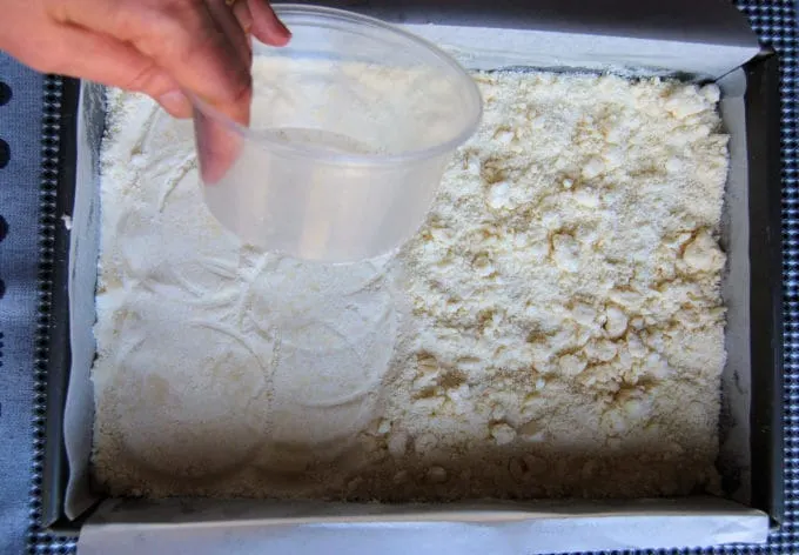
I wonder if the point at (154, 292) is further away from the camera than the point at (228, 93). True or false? true
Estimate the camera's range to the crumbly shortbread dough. Depth: 57.9 cm.
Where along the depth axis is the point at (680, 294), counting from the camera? 59.2 cm, roughly.
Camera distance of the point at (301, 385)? 57.4 cm, roughly.
